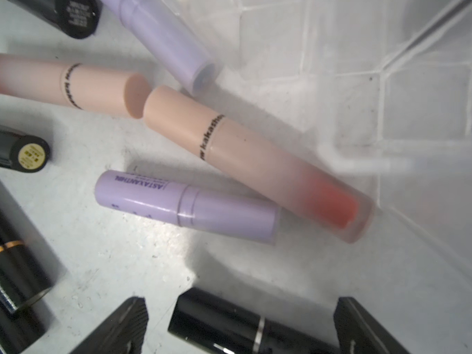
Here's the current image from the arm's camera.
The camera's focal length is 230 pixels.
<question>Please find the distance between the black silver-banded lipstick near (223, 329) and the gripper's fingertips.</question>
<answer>The gap is 0.6 in.</answer>
